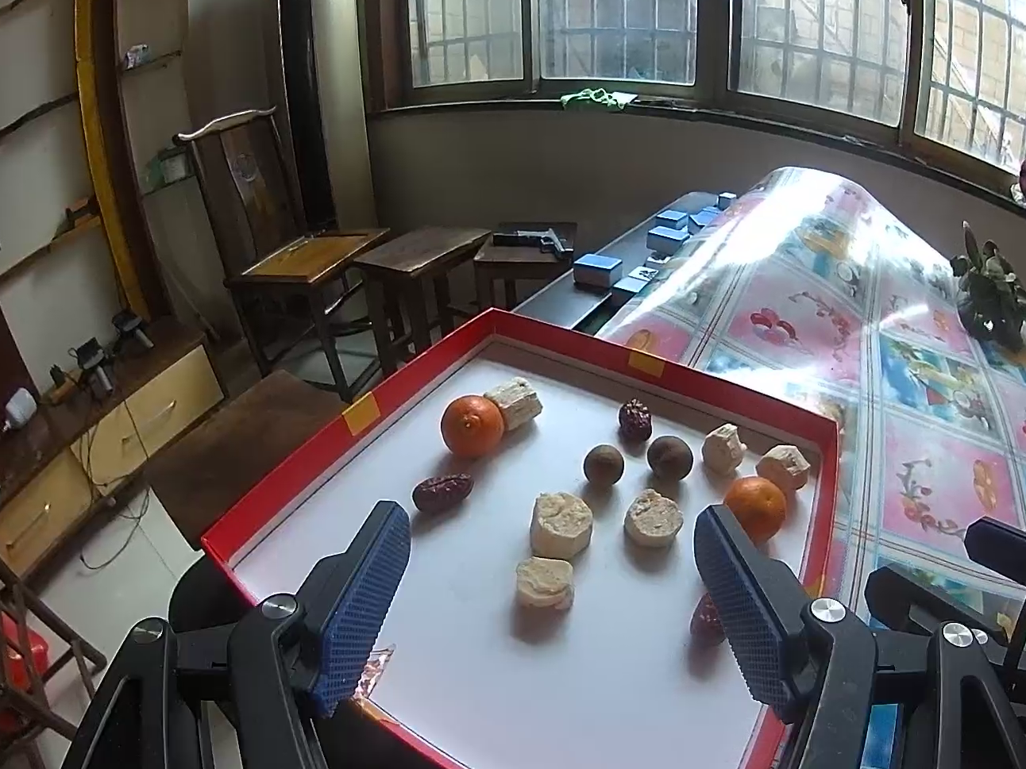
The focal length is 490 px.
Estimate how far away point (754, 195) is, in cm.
55.2
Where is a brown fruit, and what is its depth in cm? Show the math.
Location: (439, 492)
Edges: (414, 502), (473, 482)
Size in pixels = sqrt((473 - 414)**2 + (502 - 482)**2) = 62 px
Actual size ~ 3.2 cm
Distance from the camera = focal length * actual size / size in pixels = 490 * 3.2 / 62 = 25.3 cm
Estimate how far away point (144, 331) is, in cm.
128.4
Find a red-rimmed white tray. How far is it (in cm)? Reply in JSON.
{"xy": [589, 718], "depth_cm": 16.1}
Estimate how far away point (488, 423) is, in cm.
26.3
